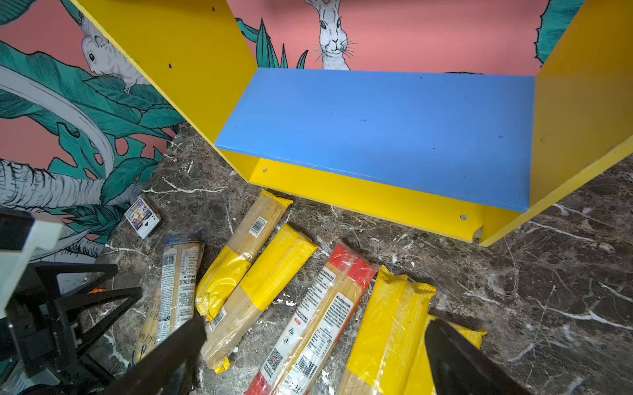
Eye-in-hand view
Q1. would 100 mm of forward travel leave the gripper short of the red-ended pack at 318,318
Answer yes or no.
A1. Yes.

Q2. How far is the red-ended pack at 318,318 laterally from where the fingertips are?
A2. Right 7 mm.

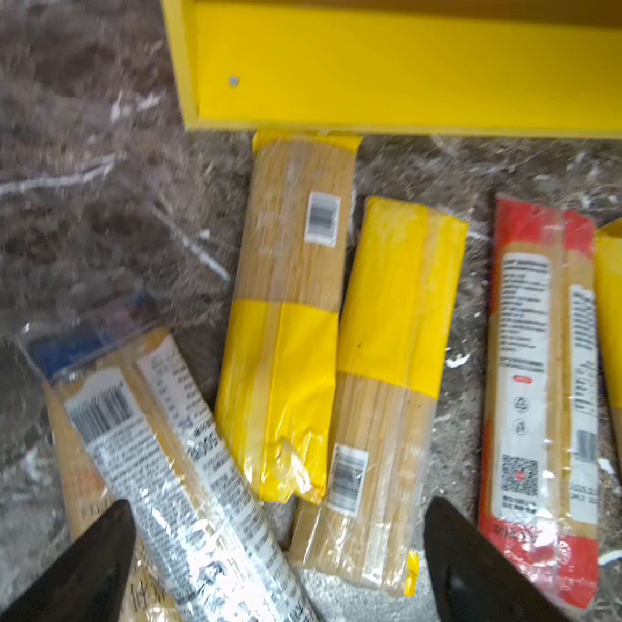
Q3. would 30 mm of forward travel leave the gripper short of the white-labelled blue pack at 173,468
Answer yes or no.
A3. Yes.

Q4. How far is the white-labelled blue pack at 173,468 laterally from where the fingertips are?
A4. Left 59 mm.

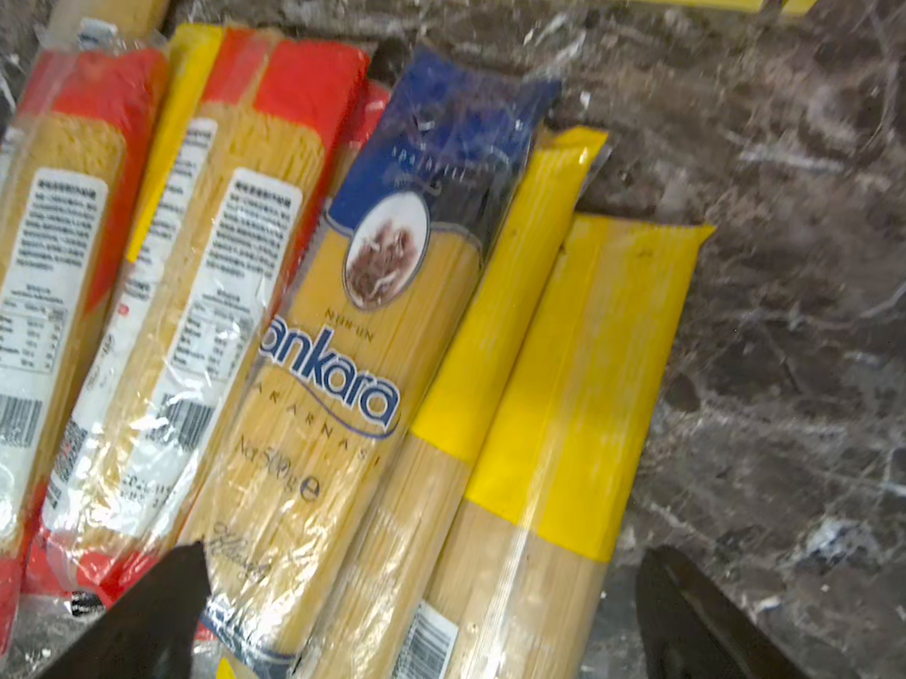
Q5. would 60 mm of forward travel leave the gripper short of the Ankara pack
Answer yes or no.
A5. Yes.

Q6. How far is the Ankara pack laterally from where the fingertips are?
A6. Left 33 mm.

